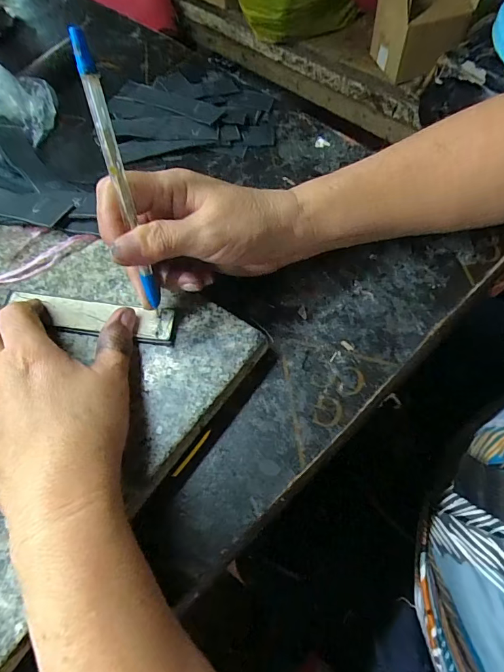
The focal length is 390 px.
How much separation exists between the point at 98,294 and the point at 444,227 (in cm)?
24.7

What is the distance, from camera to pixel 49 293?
0.284 metres

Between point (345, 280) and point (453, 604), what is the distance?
23.9 cm

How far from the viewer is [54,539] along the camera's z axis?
0.543 ft

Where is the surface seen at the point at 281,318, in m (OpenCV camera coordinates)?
(0.021, -0.013, 0.278)

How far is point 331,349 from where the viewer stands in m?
0.261

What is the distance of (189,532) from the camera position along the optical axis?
221mm

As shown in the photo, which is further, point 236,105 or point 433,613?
point 236,105

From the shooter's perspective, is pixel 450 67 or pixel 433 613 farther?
pixel 450 67

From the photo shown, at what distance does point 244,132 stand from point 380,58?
681mm

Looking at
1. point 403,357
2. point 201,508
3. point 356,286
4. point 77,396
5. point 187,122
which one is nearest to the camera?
point 77,396

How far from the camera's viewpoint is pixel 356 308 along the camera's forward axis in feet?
0.895

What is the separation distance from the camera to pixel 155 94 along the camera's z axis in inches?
15.93

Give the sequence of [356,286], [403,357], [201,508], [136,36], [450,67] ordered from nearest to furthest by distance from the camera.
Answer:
[201,508], [403,357], [356,286], [136,36], [450,67]

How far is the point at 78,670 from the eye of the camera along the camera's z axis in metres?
0.150

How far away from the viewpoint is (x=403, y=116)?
813 millimetres

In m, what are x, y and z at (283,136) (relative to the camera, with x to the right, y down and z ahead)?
(0.029, -0.185, 0.365)

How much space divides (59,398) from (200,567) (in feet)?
0.382

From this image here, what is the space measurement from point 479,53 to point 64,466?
0.688 m

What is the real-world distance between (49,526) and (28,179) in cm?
29.5

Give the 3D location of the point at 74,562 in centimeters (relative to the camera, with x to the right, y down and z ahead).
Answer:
(-7.3, 9.3, 16.1)

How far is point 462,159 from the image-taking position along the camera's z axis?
0.247 m

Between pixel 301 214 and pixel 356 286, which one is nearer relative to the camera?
pixel 301 214
